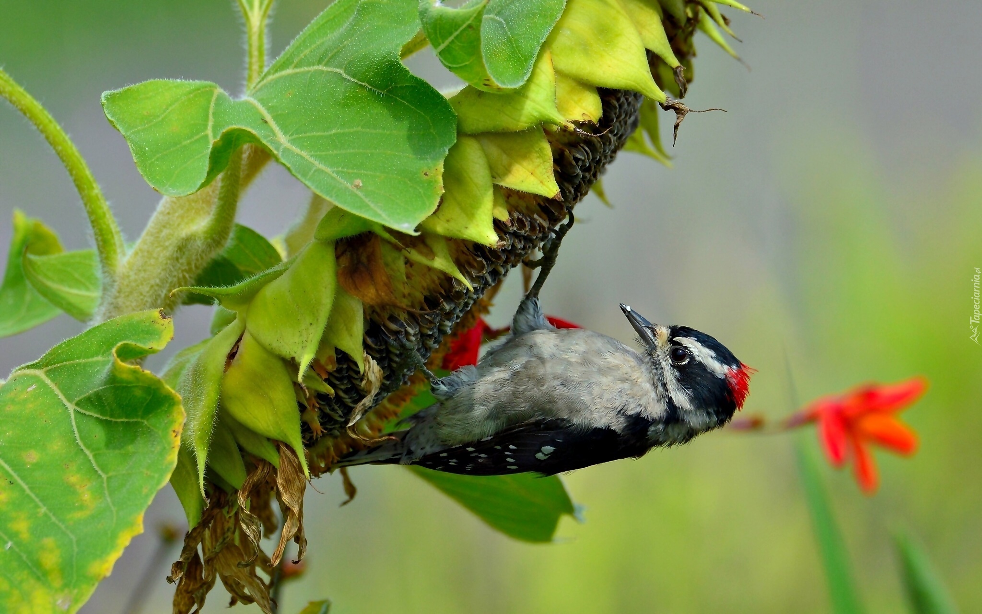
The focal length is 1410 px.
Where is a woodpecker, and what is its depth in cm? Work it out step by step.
Position in the image: (567, 396)
Endpoints: (338, 464), (747, 366)
Apparent size = √((747 − 338)² + (464 − 366)²) = 421 px
Physical size ≈ 14.0 cm
Depth = focal length × physical size ÷ apparent size = 1410 × 14.0 ÷ 421 = 46.9 cm
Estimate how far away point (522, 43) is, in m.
0.29
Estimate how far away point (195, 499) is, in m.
0.31
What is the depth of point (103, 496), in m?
0.29
